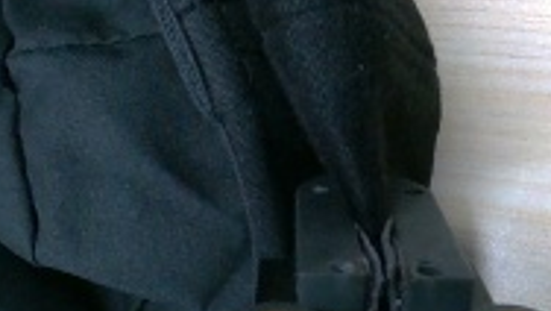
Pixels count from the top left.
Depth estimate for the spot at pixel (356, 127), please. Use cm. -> The depth is 9.6 centimetres.
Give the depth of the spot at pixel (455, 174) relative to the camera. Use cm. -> I'd estimate 15.1 centimetres.
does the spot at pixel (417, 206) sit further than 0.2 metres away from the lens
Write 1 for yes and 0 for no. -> 0
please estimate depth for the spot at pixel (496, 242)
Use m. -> 0.149 metres from the camera.
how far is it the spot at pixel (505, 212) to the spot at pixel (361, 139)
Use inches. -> 2.7 inches or so.
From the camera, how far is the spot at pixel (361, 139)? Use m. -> It's about 0.096 metres away.
